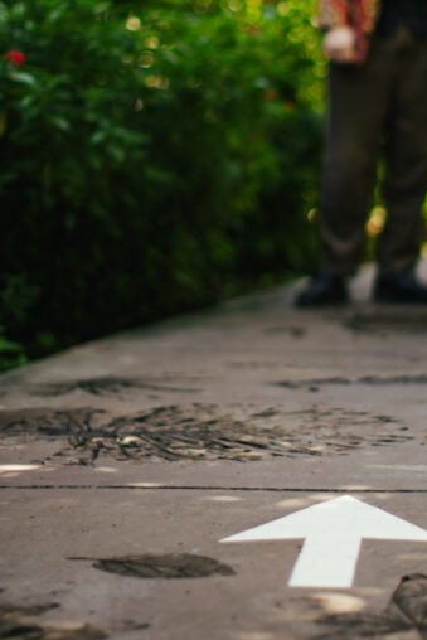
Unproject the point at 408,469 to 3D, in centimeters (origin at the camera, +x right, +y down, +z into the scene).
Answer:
(38, 29, 241)

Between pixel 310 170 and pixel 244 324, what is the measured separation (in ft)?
6.14

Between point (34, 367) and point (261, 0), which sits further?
point (261, 0)

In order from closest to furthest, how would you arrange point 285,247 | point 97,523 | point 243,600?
point 243,600 < point 97,523 < point 285,247

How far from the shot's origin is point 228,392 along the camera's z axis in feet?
10.3

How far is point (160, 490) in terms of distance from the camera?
231cm

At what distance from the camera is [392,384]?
10.5 feet

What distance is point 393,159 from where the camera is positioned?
4.65m

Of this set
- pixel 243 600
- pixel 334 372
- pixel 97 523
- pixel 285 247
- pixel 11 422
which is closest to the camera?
pixel 243 600

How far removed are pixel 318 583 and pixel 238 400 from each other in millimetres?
1260

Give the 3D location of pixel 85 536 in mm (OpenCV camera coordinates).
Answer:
(-209, 352, 2062)

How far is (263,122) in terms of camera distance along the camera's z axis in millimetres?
5062

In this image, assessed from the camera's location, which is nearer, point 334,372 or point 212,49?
point 334,372

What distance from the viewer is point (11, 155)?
13.0ft

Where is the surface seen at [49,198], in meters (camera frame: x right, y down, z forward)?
(-0.51, -0.38, 3.87)

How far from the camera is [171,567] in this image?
75.1 inches

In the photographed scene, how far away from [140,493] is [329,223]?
244cm

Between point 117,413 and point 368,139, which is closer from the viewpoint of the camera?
point 117,413

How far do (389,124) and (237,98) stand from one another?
0.60 m

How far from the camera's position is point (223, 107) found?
4681 mm

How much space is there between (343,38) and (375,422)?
1969 mm

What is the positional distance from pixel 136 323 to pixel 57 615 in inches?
123

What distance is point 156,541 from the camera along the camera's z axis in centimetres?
203
